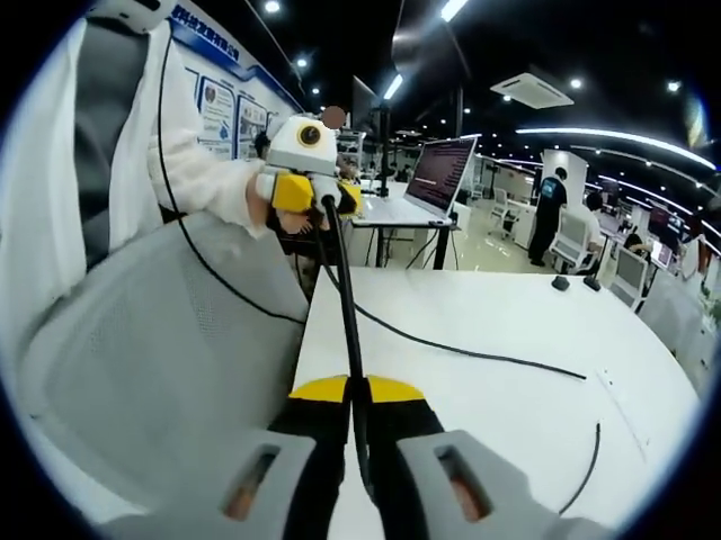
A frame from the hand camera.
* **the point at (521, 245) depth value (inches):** 137
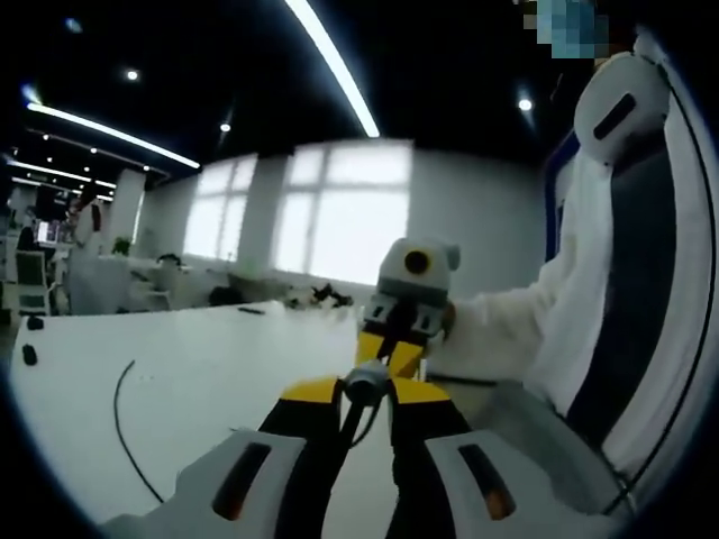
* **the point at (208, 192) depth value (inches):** 124
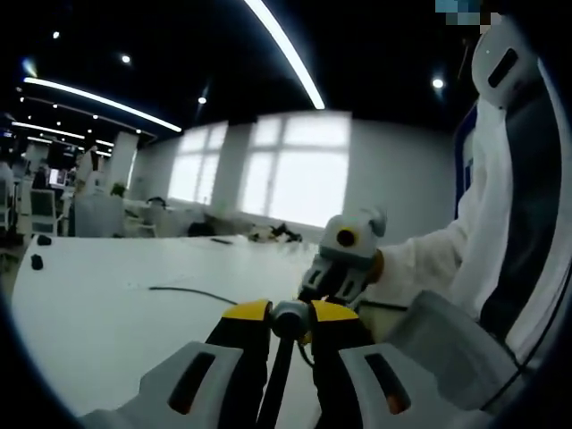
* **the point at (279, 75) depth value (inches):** 86
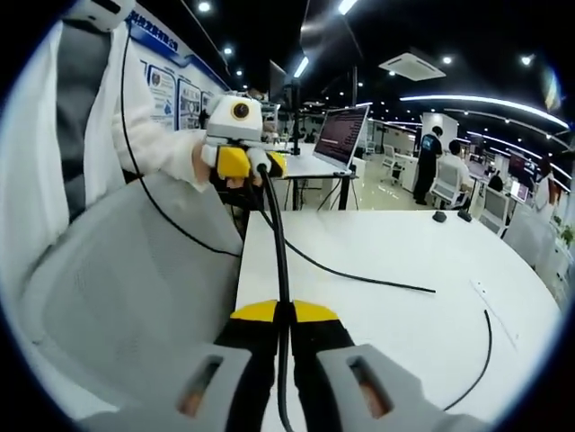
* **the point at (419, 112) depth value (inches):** 165
